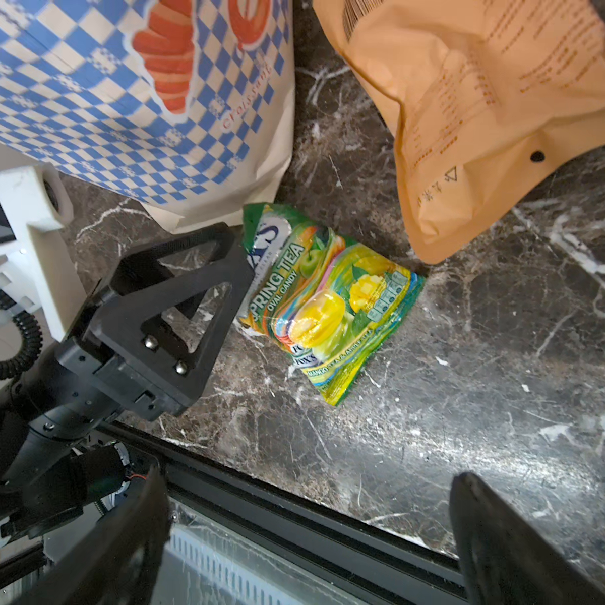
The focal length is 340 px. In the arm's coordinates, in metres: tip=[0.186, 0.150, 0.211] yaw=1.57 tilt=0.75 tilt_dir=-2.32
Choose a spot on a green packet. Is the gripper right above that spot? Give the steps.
Green packet: at (330, 297)
Spot straight below the gripper: (456, 371)
Offset right in the picture ≈ -0.082 m
Offset up in the picture ≈ 0.055 m
Picture right, in the arm's axes = (cos(yaw), sin(yaw)) = (cos(1.57), sin(1.57)) = (0.001, 1.000)
Picture up, in the arm's axes = (-sin(yaw), cos(yaw)) = (-1.000, 0.001)
Move = offset right × picture right + offset up × picture up = -0.082 × (0.001, 1.000) + 0.055 × (-1.000, 0.001) = (-0.055, -0.082) m
Target = tip + move = (0.186, 0.150) + (-0.055, -0.082) = (0.131, 0.068) m
Distance to move = √((-0.055)² + (-0.082)²) = 0.099 m
Lined up (within 0.02 m)? 0.099 ≥ 0.02, so no
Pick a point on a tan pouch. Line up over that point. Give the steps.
Tan pouch: at (501, 86)
Spot straight below the gripper: (456, 371)
Offset right in the picture ≈ 0.038 m
Offset up in the picture ≈ 0.169 m
Picture right, in the arm's axes = (cos(yaw), sin(yaw)) = (cos(1.57), sin(1.57)) = (0.001, 1.000)
Picture up, in the arm's axes = (-sin(yaw), cos(yaw)) = (-1.000, 0.001)
Move = offset right × picture right + offset up × picture up = 0.038 × (0.001, 1.000) + 0.169 × (-1.000, 0.001) = (-0.169, 0.038) m
Target = tip + move = (0.186, 0.150) + (-0.169, 0.038) = (0.017, 0.188) m
Distance to move = √((-0.169)² + 0.038²) = 0.173 m
Lined up before moving (within 0.02 m)? 0.173 ≥ 0.02, so no
